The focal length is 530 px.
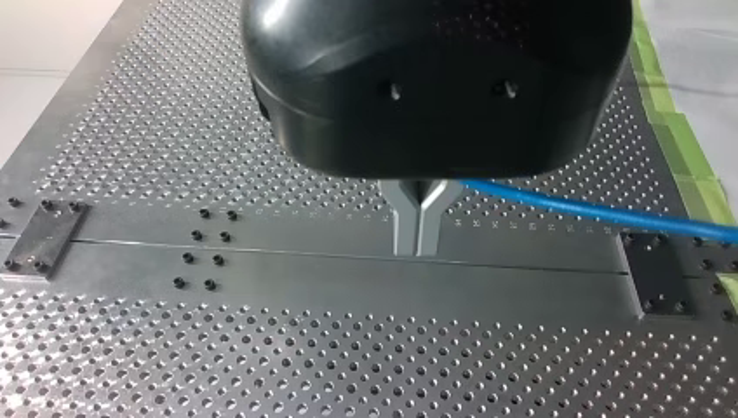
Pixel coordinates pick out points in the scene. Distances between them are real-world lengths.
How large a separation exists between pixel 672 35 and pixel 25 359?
0.95 m

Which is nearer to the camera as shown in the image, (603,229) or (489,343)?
(489,343)

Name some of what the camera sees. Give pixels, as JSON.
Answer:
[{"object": "blue cable", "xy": [590, 209]}]

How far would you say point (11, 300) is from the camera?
505 millimetres

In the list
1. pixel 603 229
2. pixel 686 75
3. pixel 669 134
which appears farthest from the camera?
pixel 686 75

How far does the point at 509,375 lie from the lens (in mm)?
466

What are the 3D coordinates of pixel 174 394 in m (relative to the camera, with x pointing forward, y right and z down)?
(0.450, -0.170, 0.143)

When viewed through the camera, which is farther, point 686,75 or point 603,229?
point 686,75

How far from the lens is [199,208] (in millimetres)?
585

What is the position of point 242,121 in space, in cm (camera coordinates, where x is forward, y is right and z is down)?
(68.0, -17.0, -13.4)

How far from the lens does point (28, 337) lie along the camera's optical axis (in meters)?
0.48

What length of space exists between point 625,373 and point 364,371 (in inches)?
9.04

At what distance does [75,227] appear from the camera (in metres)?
0.56

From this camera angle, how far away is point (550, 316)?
0.50m

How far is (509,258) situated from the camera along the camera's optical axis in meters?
0.55

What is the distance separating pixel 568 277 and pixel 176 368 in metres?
0.38

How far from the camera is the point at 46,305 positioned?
0.50m

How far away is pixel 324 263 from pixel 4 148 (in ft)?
1.74
